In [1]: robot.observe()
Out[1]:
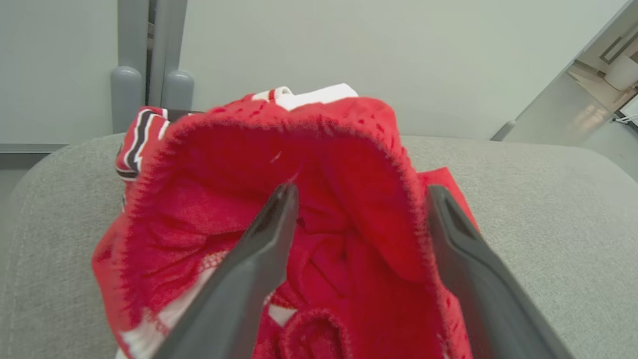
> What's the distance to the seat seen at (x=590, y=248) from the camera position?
38.9cm
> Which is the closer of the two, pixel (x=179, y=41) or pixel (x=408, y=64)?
Pixel (x=179, y=41)
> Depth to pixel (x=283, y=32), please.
51.8cm
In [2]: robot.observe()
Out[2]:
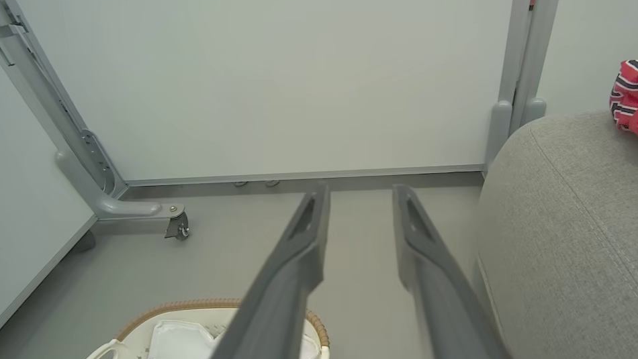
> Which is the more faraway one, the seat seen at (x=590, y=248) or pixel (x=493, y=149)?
Pixel (x=493, y=149)
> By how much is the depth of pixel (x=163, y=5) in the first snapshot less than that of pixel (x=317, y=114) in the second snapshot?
28.1cm
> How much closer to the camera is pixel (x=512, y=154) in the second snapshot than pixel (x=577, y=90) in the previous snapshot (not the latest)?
265.2cm
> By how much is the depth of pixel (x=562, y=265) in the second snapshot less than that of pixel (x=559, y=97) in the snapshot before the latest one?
237.3cm
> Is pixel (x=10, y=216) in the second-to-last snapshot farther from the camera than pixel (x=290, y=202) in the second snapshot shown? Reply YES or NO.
NO
